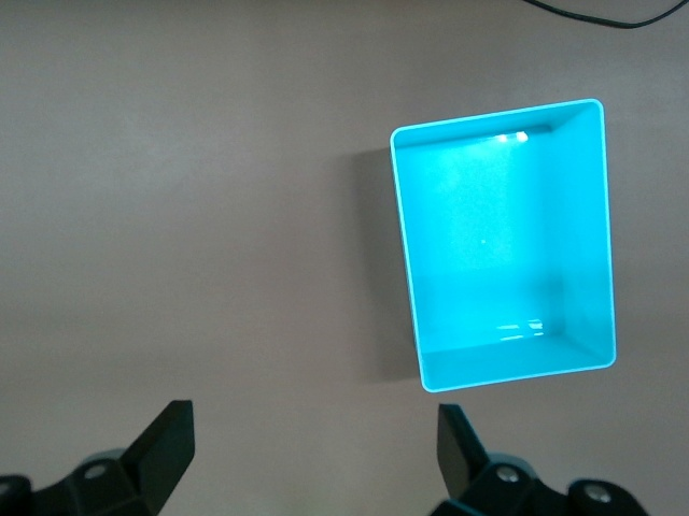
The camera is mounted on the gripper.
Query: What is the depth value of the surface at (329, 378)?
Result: That's 62 centimetres.
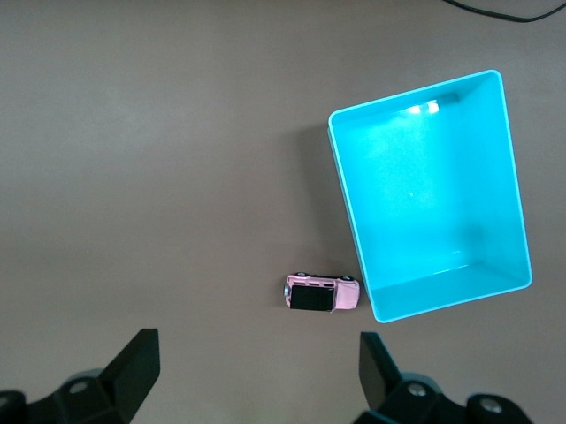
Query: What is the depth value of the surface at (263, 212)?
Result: That's 59 centimetres.
